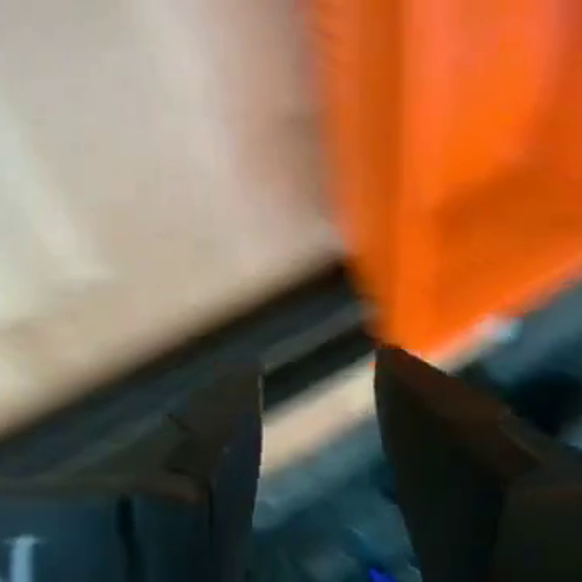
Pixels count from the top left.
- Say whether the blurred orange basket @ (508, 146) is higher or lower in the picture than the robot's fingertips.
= higher
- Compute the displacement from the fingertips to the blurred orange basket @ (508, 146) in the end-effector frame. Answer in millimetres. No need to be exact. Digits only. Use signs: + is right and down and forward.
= +85, -37, +117
